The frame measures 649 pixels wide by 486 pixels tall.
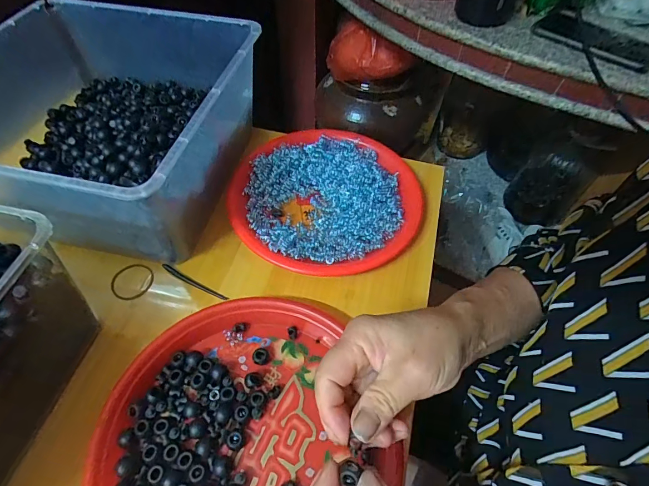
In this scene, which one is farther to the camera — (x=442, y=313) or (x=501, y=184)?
(x=501, y=184)

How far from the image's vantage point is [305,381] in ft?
1.12

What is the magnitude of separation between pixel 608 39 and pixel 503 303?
61.1 centimetres

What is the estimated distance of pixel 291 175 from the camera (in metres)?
0.47

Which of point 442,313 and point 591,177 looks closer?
point 442,313

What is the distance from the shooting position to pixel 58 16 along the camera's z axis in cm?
47.6

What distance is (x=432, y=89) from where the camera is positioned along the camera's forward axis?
1067mm

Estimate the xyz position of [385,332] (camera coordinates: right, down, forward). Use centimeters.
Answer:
(3.9, 5.8, 23.7)

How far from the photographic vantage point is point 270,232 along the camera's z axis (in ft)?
1.39

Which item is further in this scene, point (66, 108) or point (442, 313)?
point (66, 108)

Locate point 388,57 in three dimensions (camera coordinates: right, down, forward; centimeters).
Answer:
(14.3, -41.4, 82.6)

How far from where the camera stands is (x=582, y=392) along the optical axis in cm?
21.5

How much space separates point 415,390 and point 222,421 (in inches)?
6.92

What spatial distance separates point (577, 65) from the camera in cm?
52.5

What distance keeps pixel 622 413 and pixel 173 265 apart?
1.283 feet

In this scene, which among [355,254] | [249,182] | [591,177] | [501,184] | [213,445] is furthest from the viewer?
[501,184]

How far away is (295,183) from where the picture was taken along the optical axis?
0.47m

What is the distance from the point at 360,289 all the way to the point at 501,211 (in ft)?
2.54

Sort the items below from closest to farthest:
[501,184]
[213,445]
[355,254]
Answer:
1. [213,445]
2. [355,254]
3. [501,184]

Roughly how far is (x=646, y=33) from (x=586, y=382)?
2.259ft

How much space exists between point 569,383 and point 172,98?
0.52 meters

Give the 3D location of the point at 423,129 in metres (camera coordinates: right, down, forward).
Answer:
(0.334, -0.384, 1.250)

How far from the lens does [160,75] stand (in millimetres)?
520
